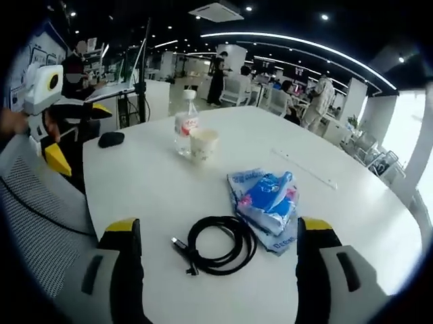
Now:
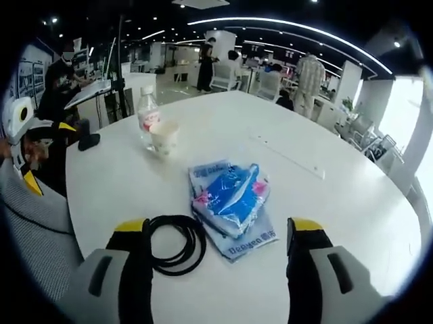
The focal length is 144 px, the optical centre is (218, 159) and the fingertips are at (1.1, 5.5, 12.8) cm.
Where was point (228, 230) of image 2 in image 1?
[270, 228]
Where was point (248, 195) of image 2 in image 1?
[285, 199]
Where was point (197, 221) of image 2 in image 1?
[243, 221]
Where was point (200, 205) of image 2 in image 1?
[244, 207]
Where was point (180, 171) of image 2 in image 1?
[217, 176]
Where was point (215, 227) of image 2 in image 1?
[259, 226]
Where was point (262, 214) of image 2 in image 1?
[295, 216]
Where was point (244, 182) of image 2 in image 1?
[283, 187]
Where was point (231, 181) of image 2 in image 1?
[269, 187]
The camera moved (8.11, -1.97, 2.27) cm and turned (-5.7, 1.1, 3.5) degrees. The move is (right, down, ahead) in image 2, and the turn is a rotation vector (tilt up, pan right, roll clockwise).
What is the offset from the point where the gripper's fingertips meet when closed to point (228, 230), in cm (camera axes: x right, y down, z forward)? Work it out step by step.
Same point in image 1: (270, 228)
Lens distortion: too large to triangulate
Depth: about 21.4 cm
Right of the camera: about 1.6 cm
Down from the camera: about 11.7 cm
Offset = (right, down, depth) - fingertips = (1.6, 11.7, 21.4) - (1.1, 5.5, 12.8) = (0.5, 6.2, 8.6) cm
Between the fingers? no
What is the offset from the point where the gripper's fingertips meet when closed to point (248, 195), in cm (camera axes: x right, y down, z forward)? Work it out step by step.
Same point in image 1: (285, 199)
Lens distortion: too large to triangulate
Depth: about 25.3 cm
Right of the camera: about 5.5 cm
Down from the camera: about 6.7 cm
Offset = (right, down, depth) - fingertips = (5.5, 6.7, 25.3) - (1.1, 5.5, 12.8) = (4.4, 1.2, 12.5) cm
Between the fingers? no
